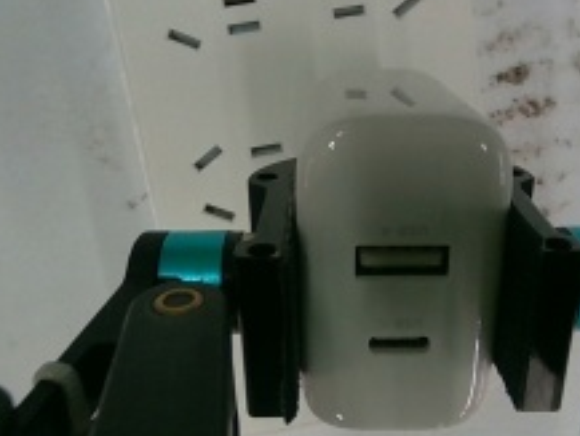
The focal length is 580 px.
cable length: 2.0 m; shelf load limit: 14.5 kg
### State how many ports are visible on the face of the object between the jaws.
Two ports

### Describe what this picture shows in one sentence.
A black robotic gripper with teal accents holds a white charger with two ports above a pale surface that has small dark slots in it.

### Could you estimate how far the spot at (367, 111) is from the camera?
8.6 cm

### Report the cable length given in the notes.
The cable length is 2.0 m.

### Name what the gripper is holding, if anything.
A white charger

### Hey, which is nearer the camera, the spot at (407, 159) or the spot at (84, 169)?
the spot at (407, 159)

